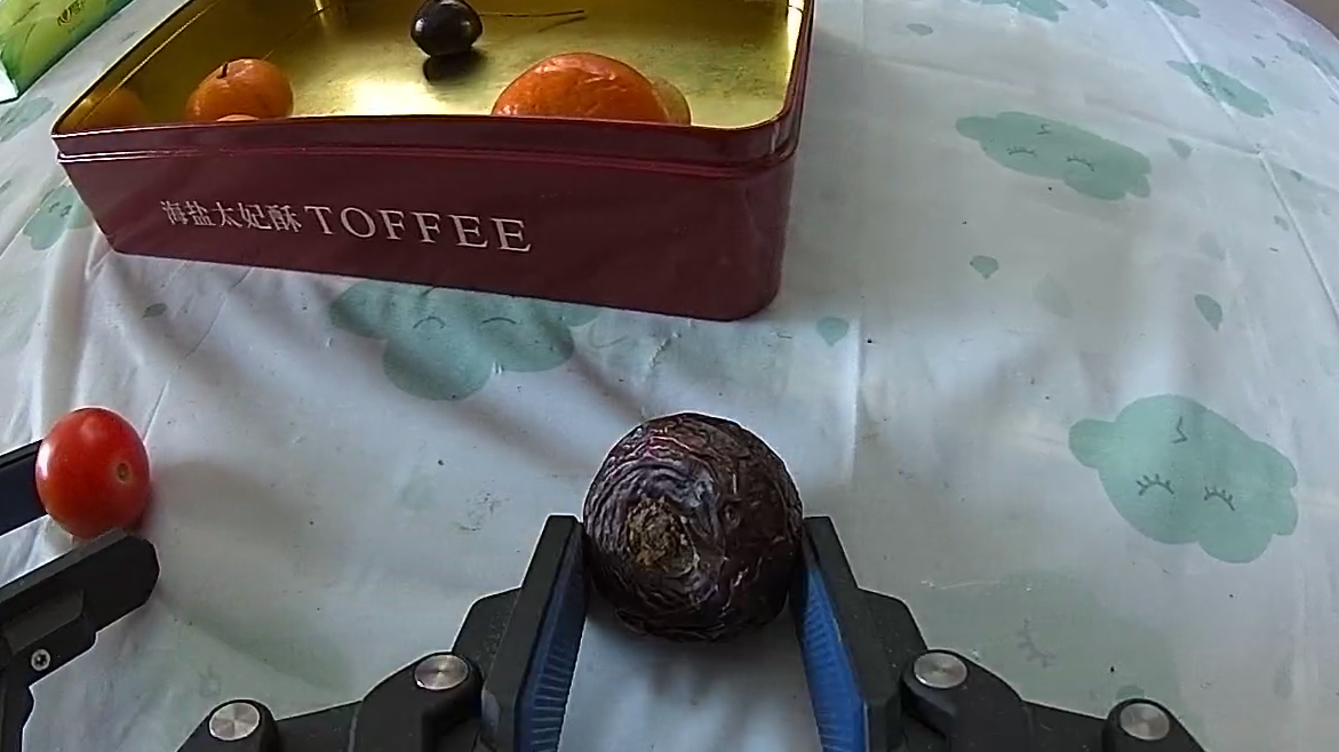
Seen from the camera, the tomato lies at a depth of 112 mm.
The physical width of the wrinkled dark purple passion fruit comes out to 36 mm.
